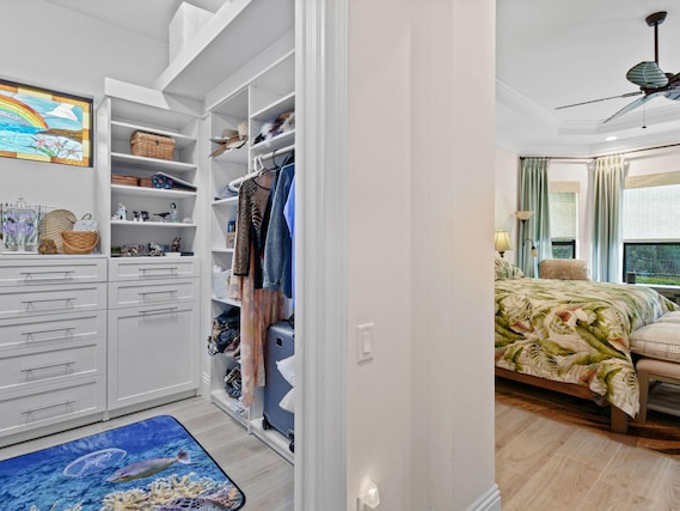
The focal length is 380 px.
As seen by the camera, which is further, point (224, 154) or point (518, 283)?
point (518, 283)

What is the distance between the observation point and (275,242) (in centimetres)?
200

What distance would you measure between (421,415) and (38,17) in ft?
11.8

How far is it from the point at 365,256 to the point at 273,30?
1.61 m

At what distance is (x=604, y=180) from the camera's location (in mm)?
5690

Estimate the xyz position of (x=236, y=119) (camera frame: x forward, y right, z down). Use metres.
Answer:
(3.06, -0.84, -1.10)

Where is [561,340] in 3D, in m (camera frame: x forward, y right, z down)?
(2.80, 1.64, 0.63)

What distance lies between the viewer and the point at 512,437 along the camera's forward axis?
96.5 inches

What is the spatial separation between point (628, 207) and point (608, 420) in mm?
4139

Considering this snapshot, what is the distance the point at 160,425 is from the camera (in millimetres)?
2533

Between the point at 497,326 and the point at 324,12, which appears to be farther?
the point at 497,326

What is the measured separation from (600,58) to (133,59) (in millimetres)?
4106

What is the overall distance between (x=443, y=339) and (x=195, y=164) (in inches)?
99.4

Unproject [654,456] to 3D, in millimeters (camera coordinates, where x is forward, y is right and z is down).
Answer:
(2206, 1830, 1169)

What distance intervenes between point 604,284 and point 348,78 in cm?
379

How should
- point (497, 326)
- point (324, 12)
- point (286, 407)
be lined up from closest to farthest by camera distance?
point (324, 12)
point (286, 407)
point (497, 326)

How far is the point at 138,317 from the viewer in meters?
2.73

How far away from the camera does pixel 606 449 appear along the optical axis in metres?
2.30

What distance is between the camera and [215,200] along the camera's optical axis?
295 centimetres

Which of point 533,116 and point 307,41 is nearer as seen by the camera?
point 307,41

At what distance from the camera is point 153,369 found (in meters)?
2.80

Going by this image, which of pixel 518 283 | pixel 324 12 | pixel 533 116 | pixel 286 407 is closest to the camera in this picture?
pixel 324 12

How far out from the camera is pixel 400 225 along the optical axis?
133cm
